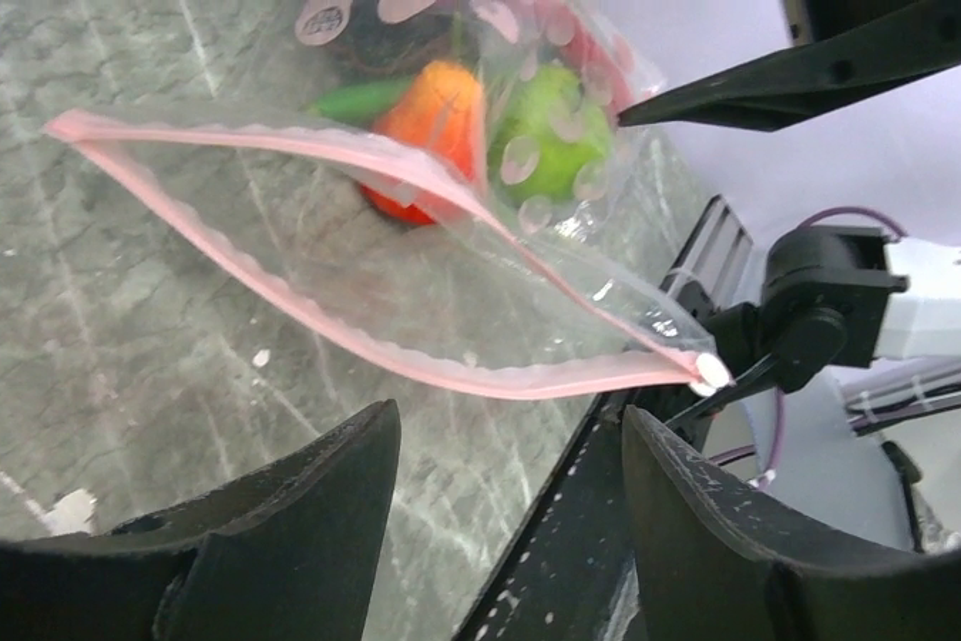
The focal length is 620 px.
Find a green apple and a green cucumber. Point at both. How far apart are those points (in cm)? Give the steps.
Green apple: pixel (551, 141), depth ≈ 32.3 cm
Green cucumber: pixel (358, 103), depth ≈ 28.1 cm
Gap in the image plane ≈ 9.0 cm
Depth gap = 32.3 − 28.1 = 4.2 cm
Distance = √(gap in the image plane² + depth gap²) = √(9.0² + 4.2²) = 9.9 cm
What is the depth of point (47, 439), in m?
0.180
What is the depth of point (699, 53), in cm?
60.0
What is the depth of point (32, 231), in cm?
19.7
